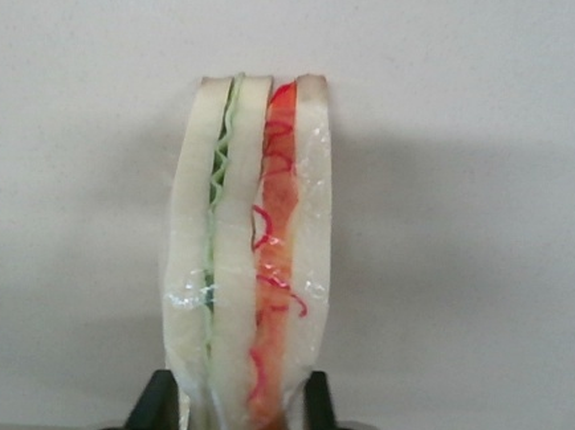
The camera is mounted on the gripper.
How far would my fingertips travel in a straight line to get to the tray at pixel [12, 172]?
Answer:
5 inches
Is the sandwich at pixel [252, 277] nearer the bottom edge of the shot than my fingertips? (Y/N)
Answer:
N
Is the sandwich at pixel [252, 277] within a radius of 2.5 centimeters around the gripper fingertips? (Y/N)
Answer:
N
